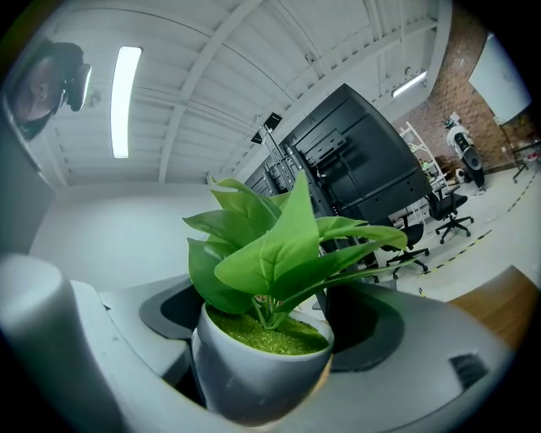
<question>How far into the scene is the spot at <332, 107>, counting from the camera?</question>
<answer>1.7 feet</answer>
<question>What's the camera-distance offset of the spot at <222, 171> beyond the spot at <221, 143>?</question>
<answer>2.3 feet</answer>
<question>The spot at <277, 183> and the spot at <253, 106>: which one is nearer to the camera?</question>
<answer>the spot at <277, 183></answer>
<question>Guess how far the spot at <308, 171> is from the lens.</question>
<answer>1.8 feet</answer>
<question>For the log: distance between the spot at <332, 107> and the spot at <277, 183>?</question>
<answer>1.7 feet</answer>
